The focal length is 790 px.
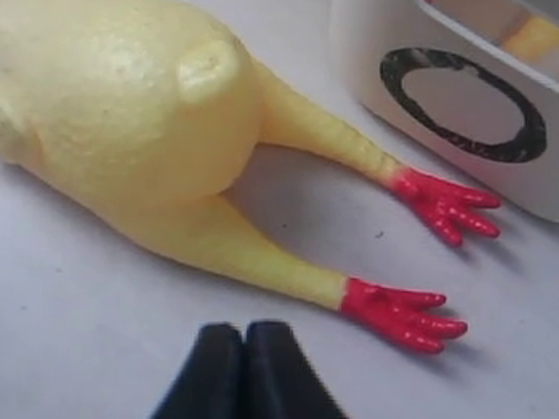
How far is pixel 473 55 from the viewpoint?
25.5 cm

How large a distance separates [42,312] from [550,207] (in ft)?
0.655

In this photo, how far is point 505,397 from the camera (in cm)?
30.2

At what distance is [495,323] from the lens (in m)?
0.312

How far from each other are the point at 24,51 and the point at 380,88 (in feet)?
0.447

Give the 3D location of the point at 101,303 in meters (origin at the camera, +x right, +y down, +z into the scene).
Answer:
(-0.069, 0.036, 0.305)

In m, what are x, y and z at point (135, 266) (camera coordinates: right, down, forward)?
(-0.057, 0.022, 0.311)

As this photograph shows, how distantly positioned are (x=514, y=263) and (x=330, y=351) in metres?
0.083

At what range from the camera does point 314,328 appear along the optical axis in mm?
307

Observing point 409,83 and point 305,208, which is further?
point 305,208

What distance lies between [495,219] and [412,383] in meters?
0.076

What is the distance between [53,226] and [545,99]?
0.190 m

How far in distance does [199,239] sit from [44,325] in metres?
0.069

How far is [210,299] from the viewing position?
308 mm

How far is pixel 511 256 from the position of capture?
0.323m

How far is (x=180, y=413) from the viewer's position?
0.296ft

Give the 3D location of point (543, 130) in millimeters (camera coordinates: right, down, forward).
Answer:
(87, -26, 264)

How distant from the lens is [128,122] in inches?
10.09

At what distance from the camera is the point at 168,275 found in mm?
310

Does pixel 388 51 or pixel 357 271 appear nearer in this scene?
pixel 388 51
